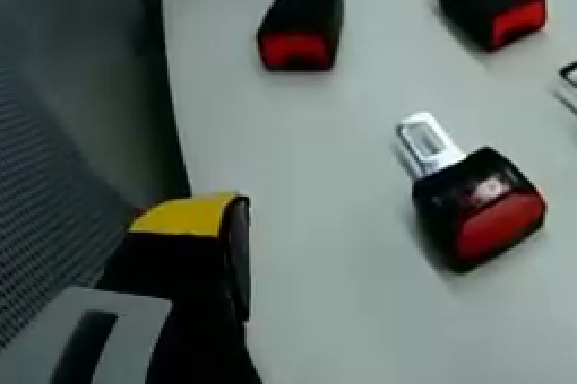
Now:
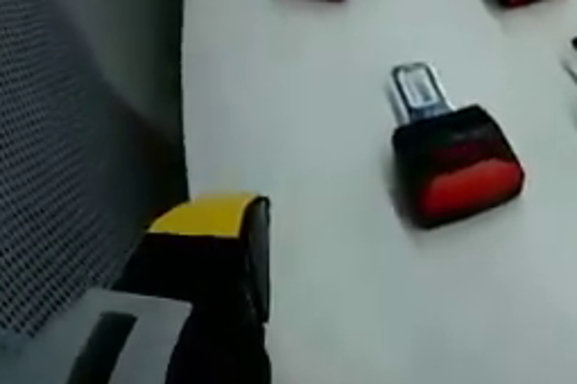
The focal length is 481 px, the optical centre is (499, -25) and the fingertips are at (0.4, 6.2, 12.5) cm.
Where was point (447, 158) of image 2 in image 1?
[471, 201]
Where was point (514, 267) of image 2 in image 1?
[545, 294]
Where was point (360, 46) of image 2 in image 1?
[357, 109]
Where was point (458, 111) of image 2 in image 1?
[469, 156]
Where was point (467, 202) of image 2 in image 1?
[497, 240]
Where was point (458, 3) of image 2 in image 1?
[441, 53]
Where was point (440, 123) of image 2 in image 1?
[456, 169]
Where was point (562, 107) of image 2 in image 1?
[563, 135]
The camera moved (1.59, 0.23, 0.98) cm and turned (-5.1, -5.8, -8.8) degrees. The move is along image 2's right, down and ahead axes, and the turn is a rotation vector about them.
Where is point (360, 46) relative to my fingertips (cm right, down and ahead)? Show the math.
In image 1: (357, 109)
Lens distortion: too large to triangulate
Depth by eye ≈ 27.3 cm
Right of the camera ≈ -8.1 cm
Down from the camera ≈ 4.2 cm
From the fingertips = (right, down, depth) - fingertips = (-8.1, 4.2, 27.3) - (0.4, 6.2, 12.5) = (-8.5, -2.0, 14.8) cm
Between the fingers? no
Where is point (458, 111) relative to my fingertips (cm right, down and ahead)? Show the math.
In image 1: (469, 156)
Lens distortion: small
Corrected for the turn = (469, 156) rotated by (5.1, 5.8, 8.8) degrees = (494, 105)
Parallax in x = 494 - 458 = 36 px
Pixels from centre = 494 - 499 = -5 px
Depth = (focal length · move right - pixels from centre · move ahead) / parallax = (481 · 1.59 - (-5) · 0.98) / 36 = (764.79 - (-4.9)) / 36 = 769.69 / 36 = 21.4 cm
Right of the camera ≈ -1.9 cm
Down from the camera ≈ 6.3 cm
From the fingertips = (right, down, depth) - fingertips = (-1.9, 6.3, 21.4) - (0.4, 6.2, 12.5) = (-2.3, 0.1, 8.9) cm
Between the fingers? no
